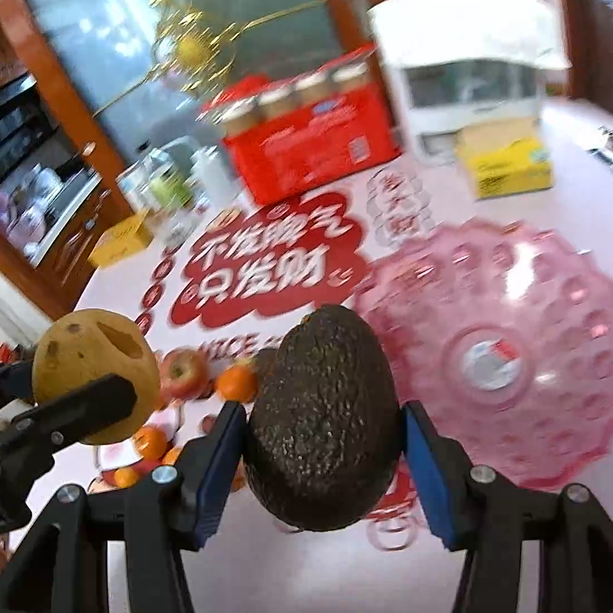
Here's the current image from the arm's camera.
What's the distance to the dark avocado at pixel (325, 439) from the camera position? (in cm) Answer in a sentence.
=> The dark avocado at pixel (325, 439) appears at a camera distance of 9.7cm.
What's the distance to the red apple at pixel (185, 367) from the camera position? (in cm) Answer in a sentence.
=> The red apple at pixel (185, 367) appears at a camera distance of 36.5cm.
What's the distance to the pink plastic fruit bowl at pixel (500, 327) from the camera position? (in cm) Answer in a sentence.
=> The pink plastic fruit bowl at pixel (500, 327) appears at a camera distance of 31.9cm.
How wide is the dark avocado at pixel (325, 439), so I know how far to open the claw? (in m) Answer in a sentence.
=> The span of the dark avocado at pixel (325, 439) from edge to edge is 0.051m.
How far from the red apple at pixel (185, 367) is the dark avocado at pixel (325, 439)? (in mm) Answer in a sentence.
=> The direct distance between the dark avocado at pixel (325, 439) and the red apple at pixel (185, 367) works out to 310mm.
